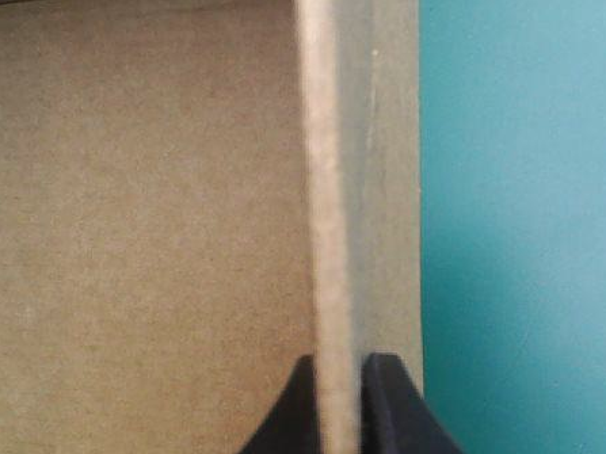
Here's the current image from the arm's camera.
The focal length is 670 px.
The scene depth at pixel (416, 407) is 3.8 inches.
Looking at pixel (284, 396) and pixel (566, 409), the camera sits closer to pixel (284, 396).
Relative to the camera, pixel (515, 19) sits at a depth of 13.2 inches.
